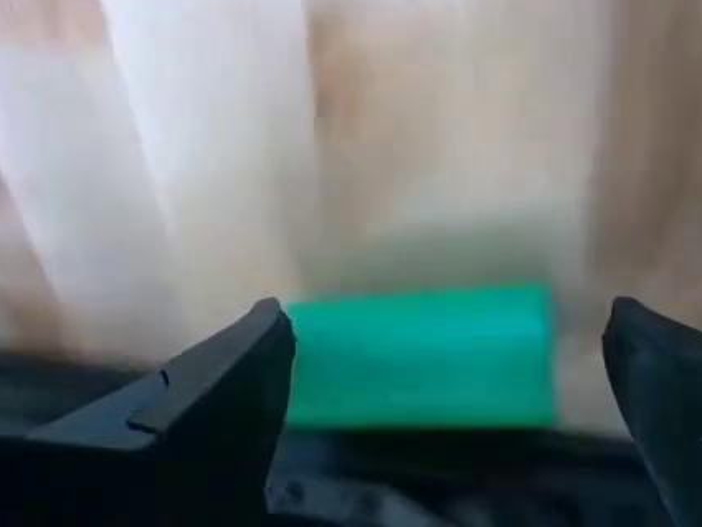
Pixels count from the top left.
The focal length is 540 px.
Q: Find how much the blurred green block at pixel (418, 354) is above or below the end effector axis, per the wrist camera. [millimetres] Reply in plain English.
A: Aligning the fingers with the blurred green block at pixel (418, 354), as seen in the wrist camera, takes a vertical move of 4 millimetres down.
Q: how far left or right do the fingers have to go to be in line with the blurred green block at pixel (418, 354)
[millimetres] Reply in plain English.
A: The left-right offset of the blurred green block at pixel (418, 354) with respect to the end effector is 6 millimetres left.
